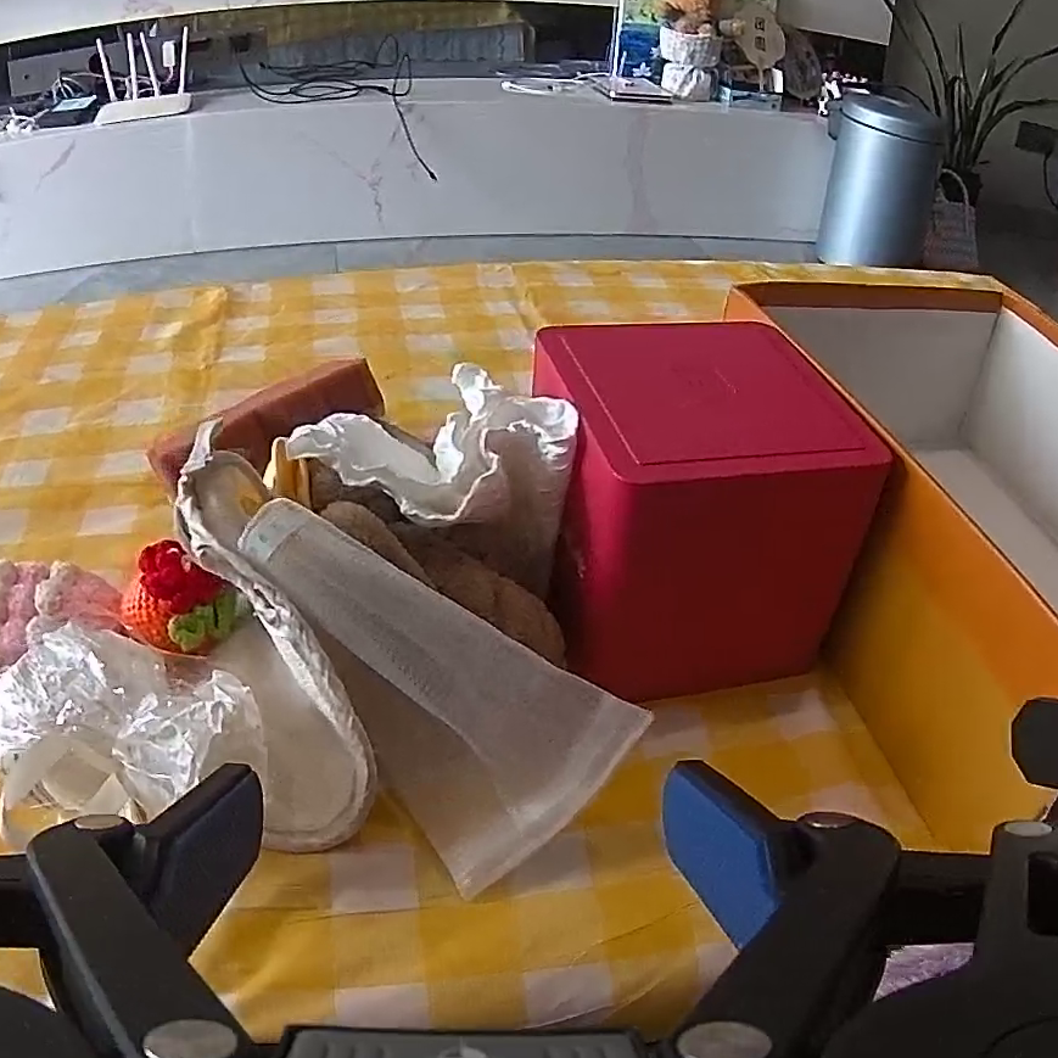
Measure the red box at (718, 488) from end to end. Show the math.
Real span ≈ 16.3 cm
Endpoints: (704, 322), (735, 685)
Span in the image = √((735 - 704)² + (685 - 322)²) = 364 px
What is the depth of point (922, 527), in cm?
32.1
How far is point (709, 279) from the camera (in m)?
0.728
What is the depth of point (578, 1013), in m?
0.281
